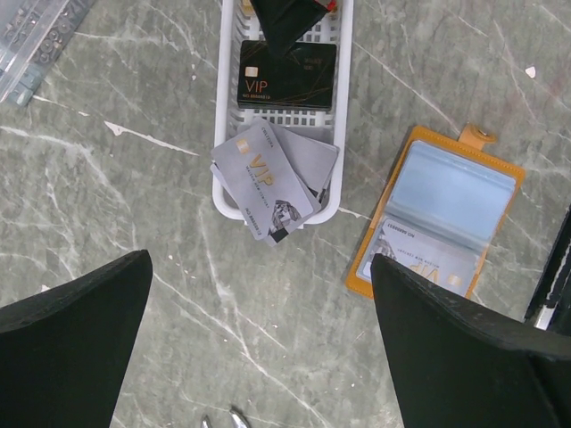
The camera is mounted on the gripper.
**Question:** How far do you reckon the point at <359, 251> is from the point at <253, 140>? Answer in centimetres. Tell me briefly.
**Answer:** Estimated: 13.6cm.

**Question:** depth from camera for the point at <305, 405>
Answer in centimetres. Tell me briefly.
**Answer:** Looks like 36.0cm.

**Question:** Which of the point at <253, 140> and the point at <133, 201> is at the front, depth-wise? Tell me briefly.
**Answer:** That would be the point at <253, 140>.

**Question:** What is the distance between the point at <247, 65> and the point at <305, 405>, measured point to point? Answer in centimetres. Tell me briefly.
**Answer:** Somewhere around 31.8cm.

**Question:** How far away does the point at <376, 25> sit from the point where this was shot? Answer in centimetres. Tell me briefly.
**Answer:** Approximately 35.5cm.

